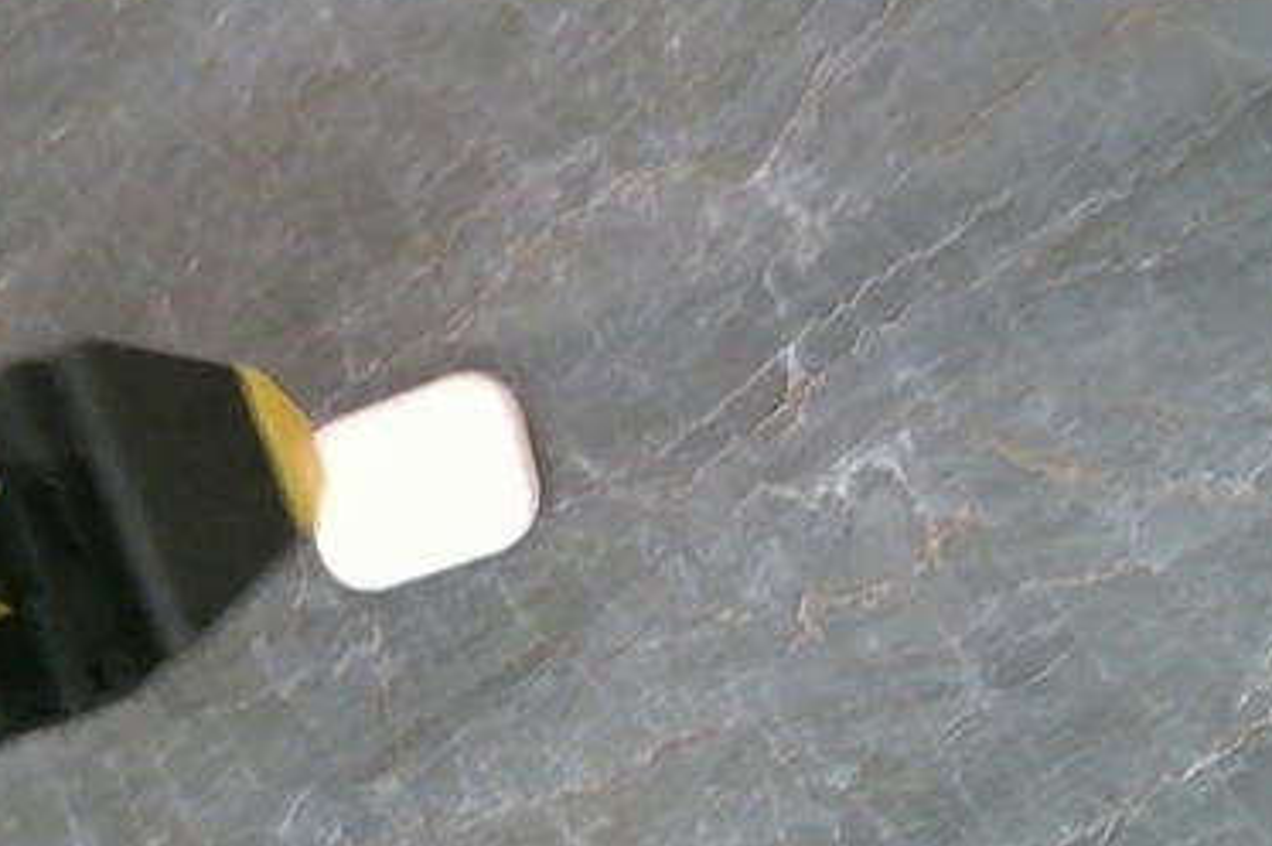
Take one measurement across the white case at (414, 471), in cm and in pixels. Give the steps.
Physical span ≈ 4.3 cm
Opposite edges: (390, 398), (446, 566)
Apparent span = √((446 − 390)² + (566 − 398)²) = 177 px
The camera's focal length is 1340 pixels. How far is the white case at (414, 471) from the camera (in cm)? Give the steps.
Distance = focal length × physical span ÷ apparent span = 1340 × 4.3 ÷ 177 = 32.6 cm
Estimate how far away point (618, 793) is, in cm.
31.6
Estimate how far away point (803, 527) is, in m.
0.304
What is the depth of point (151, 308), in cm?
38.2
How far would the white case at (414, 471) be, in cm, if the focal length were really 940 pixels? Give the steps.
Distance = focal length × physical span ÷ apparent span = 940 × 4.3 ÷ 177 = 22.8 cm
